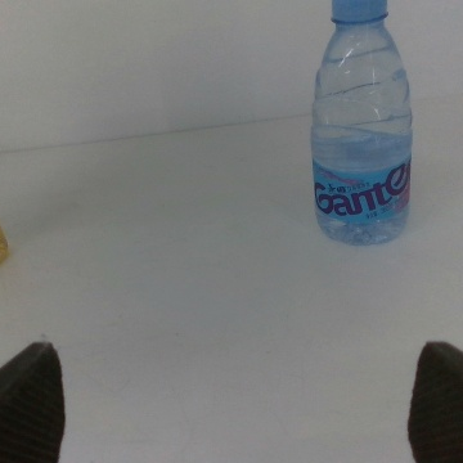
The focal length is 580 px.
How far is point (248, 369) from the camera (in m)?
0.322
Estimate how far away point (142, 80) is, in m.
0.597
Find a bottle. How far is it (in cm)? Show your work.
Pixel: (362, 111)
Opposite edges: (313, 122), (410, 122)
Size in the image = 410 - 313 = 97 px
Physical size ~ 6.1 cm
Depth = focal length * physical size / size in the image = 580 * 6.1 / 97 = 36.5 cm
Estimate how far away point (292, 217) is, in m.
0.451
